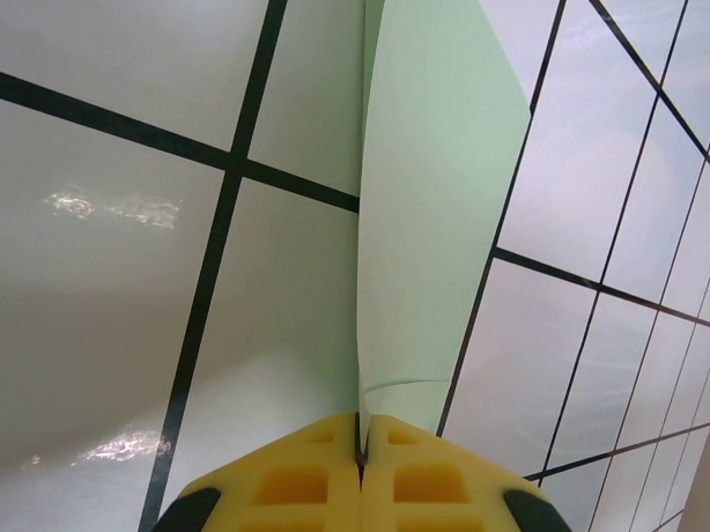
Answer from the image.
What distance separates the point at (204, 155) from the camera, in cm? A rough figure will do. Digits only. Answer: 9
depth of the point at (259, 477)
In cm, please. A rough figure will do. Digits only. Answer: 7
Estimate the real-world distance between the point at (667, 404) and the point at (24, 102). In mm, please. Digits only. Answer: 436
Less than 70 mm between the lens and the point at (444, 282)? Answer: no
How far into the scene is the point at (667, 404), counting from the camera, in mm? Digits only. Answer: 357
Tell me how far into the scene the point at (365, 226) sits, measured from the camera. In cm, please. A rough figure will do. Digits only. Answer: 13
